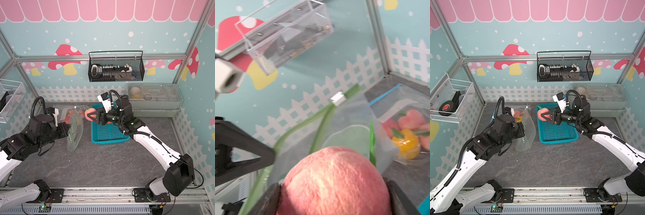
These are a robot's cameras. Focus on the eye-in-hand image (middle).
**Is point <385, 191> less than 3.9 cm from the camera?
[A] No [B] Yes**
[A] No

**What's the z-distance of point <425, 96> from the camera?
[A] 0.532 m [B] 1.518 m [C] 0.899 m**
[A] 0.532 m

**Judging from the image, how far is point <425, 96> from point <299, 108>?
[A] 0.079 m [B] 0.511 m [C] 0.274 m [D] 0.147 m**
[B] 0.511 m

